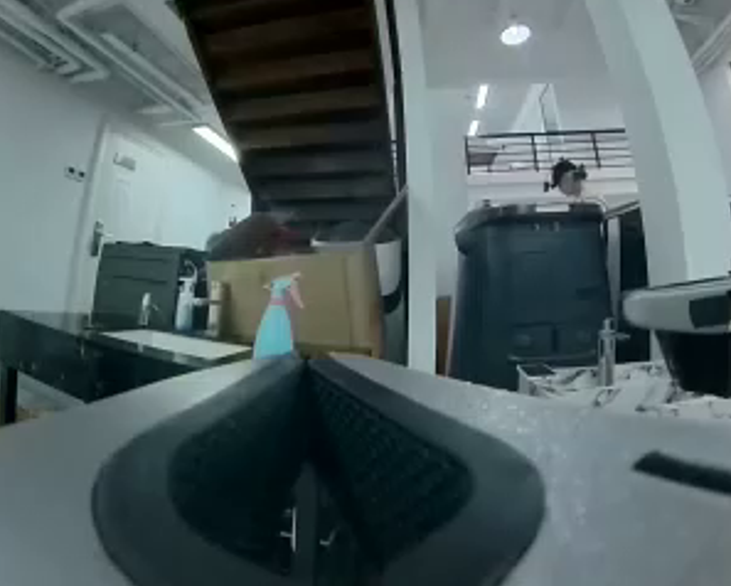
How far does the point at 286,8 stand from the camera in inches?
69.19

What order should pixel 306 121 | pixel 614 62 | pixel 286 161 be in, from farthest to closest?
1. pixel 286 161
2. pixel 306 121
3. pixel 614 62

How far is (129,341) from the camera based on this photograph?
2.956 feet

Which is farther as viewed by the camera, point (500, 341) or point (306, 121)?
point (306, 121)

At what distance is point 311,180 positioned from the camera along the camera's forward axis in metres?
3.001

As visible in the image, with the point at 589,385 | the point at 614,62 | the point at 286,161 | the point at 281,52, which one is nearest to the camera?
the point at 589,385

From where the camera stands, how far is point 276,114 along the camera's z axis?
7.628ft

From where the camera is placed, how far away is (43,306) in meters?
2.287

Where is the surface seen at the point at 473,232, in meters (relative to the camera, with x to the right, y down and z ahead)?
(0.427, -0.222, 1.456)

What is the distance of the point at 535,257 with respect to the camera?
4.462ft

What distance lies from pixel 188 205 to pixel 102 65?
6.993 ft

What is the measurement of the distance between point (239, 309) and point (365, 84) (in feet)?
5.966

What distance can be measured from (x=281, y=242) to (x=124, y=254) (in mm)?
764

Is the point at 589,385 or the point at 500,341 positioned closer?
the point at 589,385

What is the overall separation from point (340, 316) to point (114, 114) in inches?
122.52

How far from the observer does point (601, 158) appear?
19.903 feet

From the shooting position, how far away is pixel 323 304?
113.8 centimetres

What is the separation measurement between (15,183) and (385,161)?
2.775 m

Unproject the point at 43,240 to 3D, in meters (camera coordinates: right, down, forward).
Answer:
(-2.422, -0.246, 2.195)

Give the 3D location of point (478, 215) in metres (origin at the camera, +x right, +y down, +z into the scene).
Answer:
(0.444, -0.284, 1.427)

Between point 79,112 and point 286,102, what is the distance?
6.031ft

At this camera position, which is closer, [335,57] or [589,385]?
[589,385]

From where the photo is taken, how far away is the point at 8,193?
1821 mm
